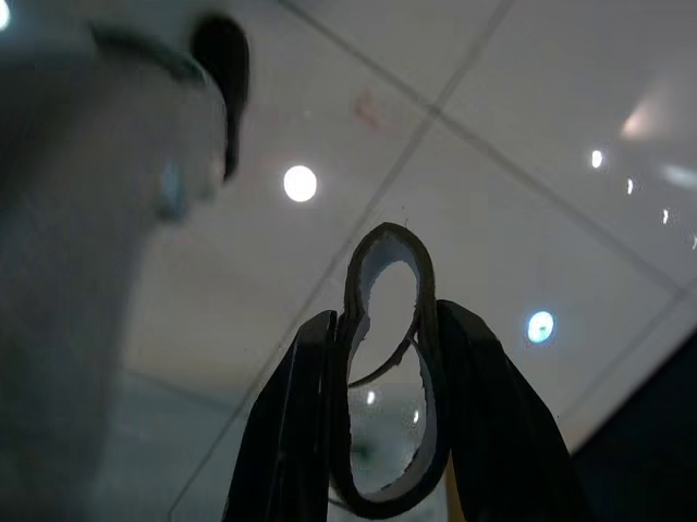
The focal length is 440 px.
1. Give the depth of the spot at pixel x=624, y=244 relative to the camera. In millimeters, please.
About 745 mm.
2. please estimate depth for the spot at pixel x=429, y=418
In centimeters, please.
About 9.1 cm.
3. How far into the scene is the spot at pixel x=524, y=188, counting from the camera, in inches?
About 26.5 in.
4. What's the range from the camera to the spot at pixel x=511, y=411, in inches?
About 2.9 in.
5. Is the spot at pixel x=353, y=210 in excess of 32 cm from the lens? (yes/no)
Yes.
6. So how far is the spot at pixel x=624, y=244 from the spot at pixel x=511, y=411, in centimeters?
About 80.6 cm.
